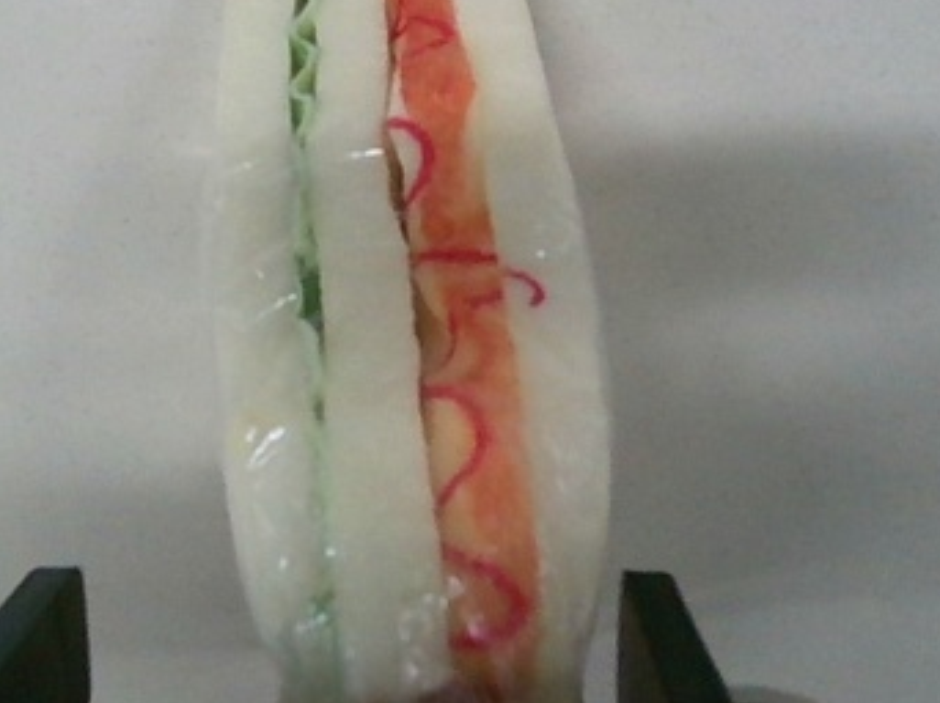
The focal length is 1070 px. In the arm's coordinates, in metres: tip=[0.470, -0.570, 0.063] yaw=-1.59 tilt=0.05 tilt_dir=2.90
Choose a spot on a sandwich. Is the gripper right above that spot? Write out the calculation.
Sandwich: pixel (408, 330)
Spot straight below the gripper: (359, 599)
Error right in the picture ≈ 0.009 m
Error up in the picture ≈ 0.048 m
Picture right, in the arm's axes = (cos(yaw), sin(yaw)) = (cos(-1.59), sin(-1.59)) = (-0.019, -1.000)
Picture up, in the arm's axes = (-sin(yaw), cos(yaw)) = (1.000, -0.019)
Move = error right × picture right + error up × picture up = 0.009 × (-0.019, -1.000) + 0.048 × (1.000, -0.019) = (0.048, -0.010) m
New position = tip + move = (0.470, -0.570) + (0.048, -0.010) = (0.518, -0.580) m
Distance to move = √(0.048² + (-0.010)²) = 0.049 m
Lined up (within 0.02 m)? 0.049 ≥ 0.02, so no
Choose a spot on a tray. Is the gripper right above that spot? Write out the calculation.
Tray: pixel (927, 1)
Spot straight below the gripper: (359, 599)
Error right in the picture ≈ 0.105 m
Error up in the picture ≈ 0.089 m
Picture right, in the arm's axes = (cos(yaw), sin(yaw)) = (cos(-1.59), sin(-1.59)) = (-0.019, -1.000)
Picture up, in the arm's axes = (-sin(yaw), cos(yaw)) = (1.000, -0.019)
Move = error right × picture right + error up × picture up = 0.105 × (-0.019, -1.000) + 0.089 × (1.000, -0.019) = (0.087, -0.107) m
New position = tip + move = (0.470, -0.570) + (0.087, -0.107) = (0.557, -0.677) m
Distance to move = √(0.087² + (-0.107)²) = 0.138 m
Lined up (within 0.02 m)? 0.138 ≥ 0.02, so no
